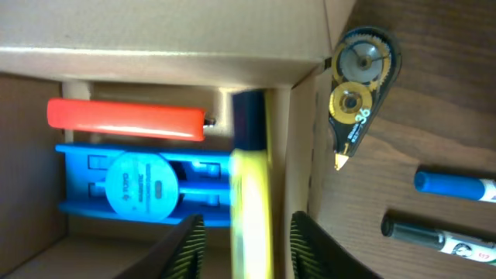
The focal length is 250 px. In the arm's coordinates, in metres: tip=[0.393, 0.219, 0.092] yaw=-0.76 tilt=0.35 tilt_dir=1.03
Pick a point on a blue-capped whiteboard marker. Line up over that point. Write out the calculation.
Blue-capped whiteboard marker: pixel (457, 186)
Going straight down, the gripper lands at: (253, 189)
Offset right in the image: about 0.140 m
Offset up in the image: about -0.005 m
Image right, in the arm's axes = (cos(yaw), sin(yaw)) = (cos(-0.76), sin(-0.76)) = (0.725, -0.689)
Image up, in the arm's axes = (-sin(yaw), cos(yaw)) = (0.689, 0.725)
Move = offset right * image right + offset up * image up = 0.140 * (0.725, -0.689) + (-0.005) * (0.689, 0.725) = (0.098, -0.100) m
Goal = tip + move = (0.393, 0.219) + (0.098, -0.100) = (0.491, 0.119) m
Length of the move = sqrt(0.098^2 + (-0.100)^2) = 0.140 m
Already lined up (within 0.02 m)? 0.140 >= 0.02, so no
